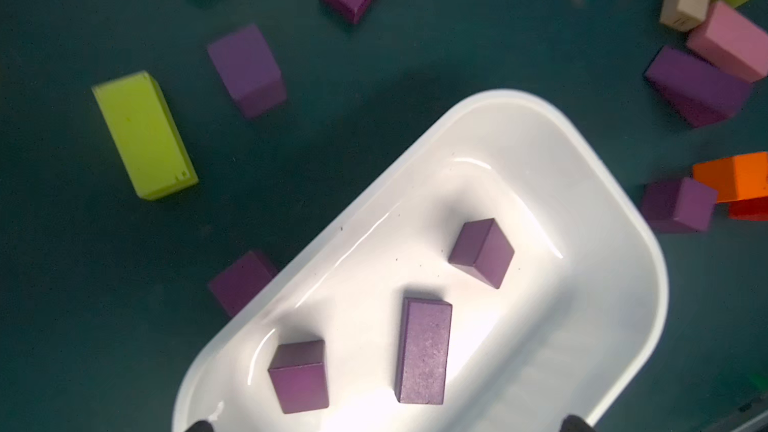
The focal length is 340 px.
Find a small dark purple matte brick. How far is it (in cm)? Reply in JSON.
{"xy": [427, 315], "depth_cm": 21.5}
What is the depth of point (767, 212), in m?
0.250
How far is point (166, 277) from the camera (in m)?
0.206
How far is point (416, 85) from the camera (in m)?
0.232
